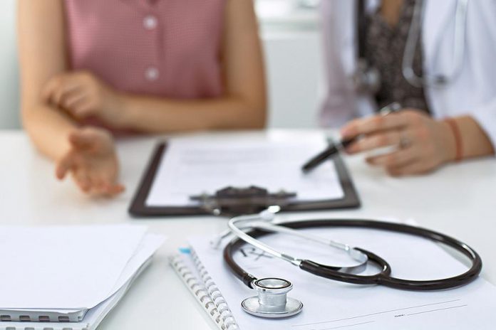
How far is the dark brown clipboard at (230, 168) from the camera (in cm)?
81.4
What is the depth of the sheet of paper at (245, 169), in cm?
95.3
